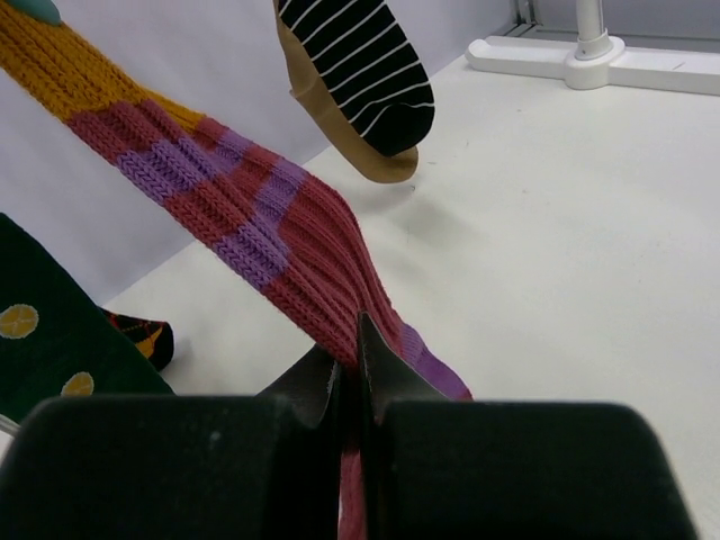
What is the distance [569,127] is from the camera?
0.42 meters

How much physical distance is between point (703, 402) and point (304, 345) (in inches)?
10.53

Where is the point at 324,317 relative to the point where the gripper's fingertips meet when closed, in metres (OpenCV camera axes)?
(-0.006, -0.007, -0.038)

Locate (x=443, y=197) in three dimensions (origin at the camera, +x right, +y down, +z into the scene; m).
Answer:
(0.080, -0.073, 0.430)

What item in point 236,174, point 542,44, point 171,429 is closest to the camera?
point 171,429

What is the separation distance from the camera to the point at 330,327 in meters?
0.11

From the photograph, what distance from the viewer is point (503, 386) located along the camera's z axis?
0.28m

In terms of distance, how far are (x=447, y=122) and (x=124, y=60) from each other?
37.2 centimetres

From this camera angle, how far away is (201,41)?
0.51 metres

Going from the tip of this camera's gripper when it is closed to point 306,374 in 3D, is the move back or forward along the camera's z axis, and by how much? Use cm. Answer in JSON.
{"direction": "back", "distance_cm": 5.7}

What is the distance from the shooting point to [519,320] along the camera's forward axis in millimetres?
305

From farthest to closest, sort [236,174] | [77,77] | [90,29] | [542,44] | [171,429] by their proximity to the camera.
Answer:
[542,44]
[90,29]
[236,174]
[77,77]
[171,429]

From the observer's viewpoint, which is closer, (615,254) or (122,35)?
(615,254)

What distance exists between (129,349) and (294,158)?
42.7 cm

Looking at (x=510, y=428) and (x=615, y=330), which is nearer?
(x=510, y=428)

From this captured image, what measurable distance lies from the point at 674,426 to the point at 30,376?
326 mm

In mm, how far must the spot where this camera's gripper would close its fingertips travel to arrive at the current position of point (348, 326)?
26

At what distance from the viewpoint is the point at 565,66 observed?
1.520 ft

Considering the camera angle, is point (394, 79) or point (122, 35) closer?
point (394, 79)

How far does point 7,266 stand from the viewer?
0.20 m

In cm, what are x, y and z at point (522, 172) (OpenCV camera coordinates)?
(15.0, -9.2, 40.8)

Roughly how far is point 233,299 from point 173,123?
0.37 meters

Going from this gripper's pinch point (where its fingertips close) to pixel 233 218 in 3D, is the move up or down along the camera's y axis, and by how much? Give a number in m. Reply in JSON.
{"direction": "up", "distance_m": 0.031}

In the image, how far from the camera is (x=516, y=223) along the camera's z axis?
0.37 metres

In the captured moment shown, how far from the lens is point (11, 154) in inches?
18.86

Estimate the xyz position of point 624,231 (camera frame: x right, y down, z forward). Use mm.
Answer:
(192, -30, 319)

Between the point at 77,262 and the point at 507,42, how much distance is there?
64.3cm
